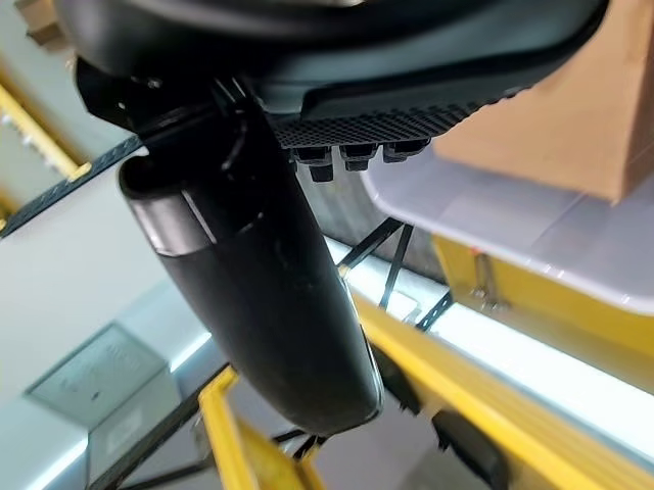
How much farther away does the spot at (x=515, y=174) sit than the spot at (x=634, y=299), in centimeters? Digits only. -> 10.7
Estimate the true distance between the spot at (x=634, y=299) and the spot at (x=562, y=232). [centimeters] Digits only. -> 9.5
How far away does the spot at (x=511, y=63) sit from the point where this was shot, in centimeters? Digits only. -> 5.0
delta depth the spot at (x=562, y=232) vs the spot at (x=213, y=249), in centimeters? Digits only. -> 28.6
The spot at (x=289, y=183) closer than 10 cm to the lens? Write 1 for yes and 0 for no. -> 1
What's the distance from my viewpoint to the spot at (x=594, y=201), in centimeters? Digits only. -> 33.9
